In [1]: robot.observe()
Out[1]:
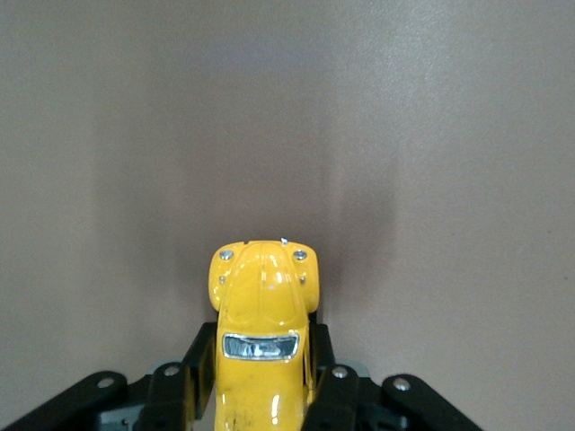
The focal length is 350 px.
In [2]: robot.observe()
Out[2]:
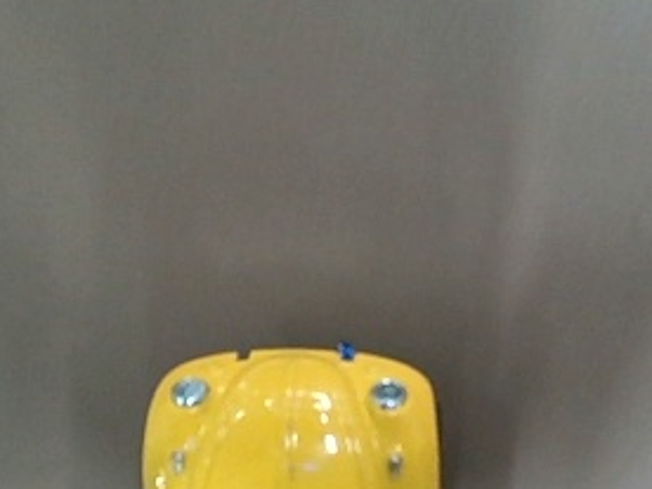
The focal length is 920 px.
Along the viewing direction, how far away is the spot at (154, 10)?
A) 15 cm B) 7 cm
A)

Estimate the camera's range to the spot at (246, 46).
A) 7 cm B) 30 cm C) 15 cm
C)

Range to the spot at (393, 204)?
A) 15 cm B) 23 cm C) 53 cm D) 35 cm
A)

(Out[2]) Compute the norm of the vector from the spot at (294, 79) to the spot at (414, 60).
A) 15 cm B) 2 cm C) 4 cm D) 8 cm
B)

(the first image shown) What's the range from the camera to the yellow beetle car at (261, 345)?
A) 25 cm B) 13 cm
B)

